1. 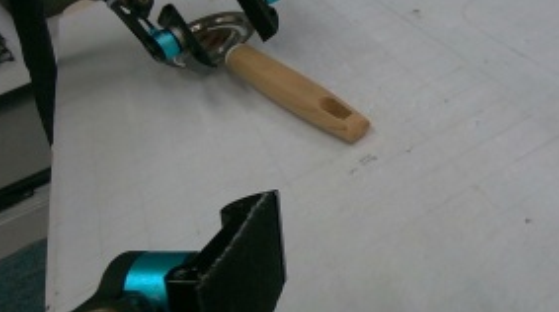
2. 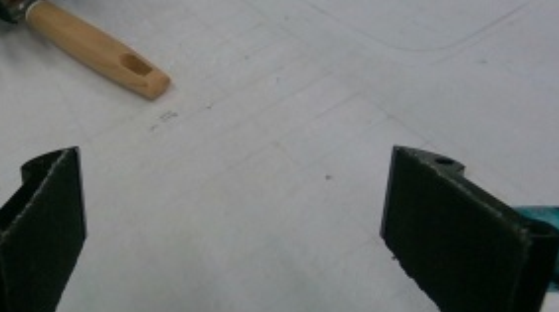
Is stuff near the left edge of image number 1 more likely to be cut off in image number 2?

yes

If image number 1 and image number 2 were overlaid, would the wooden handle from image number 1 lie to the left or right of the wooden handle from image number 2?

right

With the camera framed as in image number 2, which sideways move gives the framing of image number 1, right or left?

left

